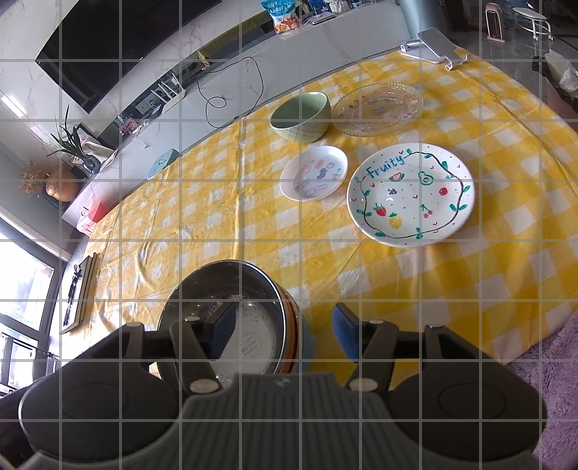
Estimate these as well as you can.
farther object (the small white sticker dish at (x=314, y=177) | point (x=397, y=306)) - the small white sticker dish at (x=314, y=177)
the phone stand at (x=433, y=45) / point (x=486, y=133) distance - 22.9 cm
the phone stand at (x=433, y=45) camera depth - 33.0 cm
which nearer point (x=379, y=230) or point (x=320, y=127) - point (x=379, y=230)
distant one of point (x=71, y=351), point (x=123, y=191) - point (x=123, y=191)
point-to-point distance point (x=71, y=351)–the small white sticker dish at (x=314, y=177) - 66.5 cm
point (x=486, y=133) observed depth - 25.0 cm
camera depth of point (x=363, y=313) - 23.4 cm
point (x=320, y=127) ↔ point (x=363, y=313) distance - 25.7 cm
